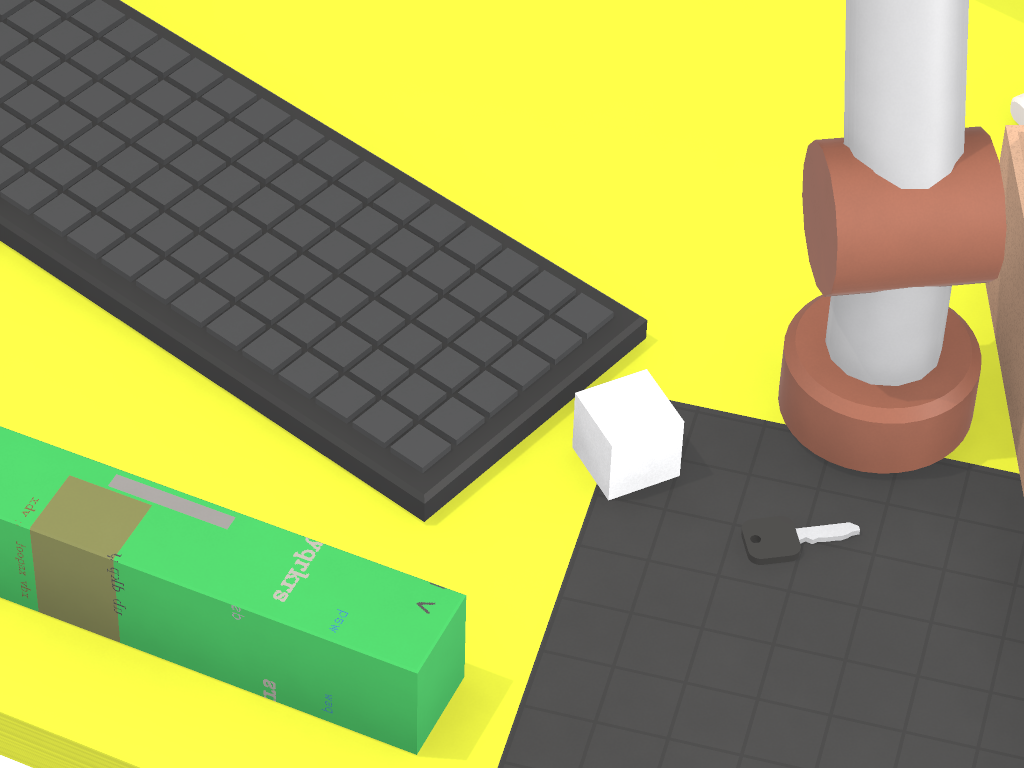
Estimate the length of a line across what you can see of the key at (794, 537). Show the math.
Real size ≈ 4.4 cm
Edge pixels: (744, 543), (859, 530)
Size in the image = √((859 − 744)² + (543 − 530)²) = 116 px
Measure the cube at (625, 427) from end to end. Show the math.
Real size ≈ 4.2 cm
Edge pixels: (610, 381), (645, 487)
Size in the image = √((645 − 610)² + (487 − 381)²) = 112 px
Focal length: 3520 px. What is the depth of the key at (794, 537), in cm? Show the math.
Depth = focal length × real size ÷ size in the image = 3520 × 4.4 ÷ 116 = 133.5 cm
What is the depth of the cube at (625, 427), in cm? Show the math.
Depth = focal length × real size ÷ size in the image = 3520 × 4.2 ÷ 112 = 132.0 cm
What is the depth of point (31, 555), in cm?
124.5
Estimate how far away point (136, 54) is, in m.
1.46
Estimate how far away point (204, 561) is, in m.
1.23
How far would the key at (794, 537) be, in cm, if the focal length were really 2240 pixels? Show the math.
Depth = focal length × real size ÷ size in the image = 2240 × 4.4 ÷ 116 = 85.0 cm
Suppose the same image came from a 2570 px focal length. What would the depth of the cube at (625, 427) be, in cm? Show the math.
Depth = focal length × real size ÷ size in the image = 2570 × 4.2 ÷ 112 = 96.4 cm
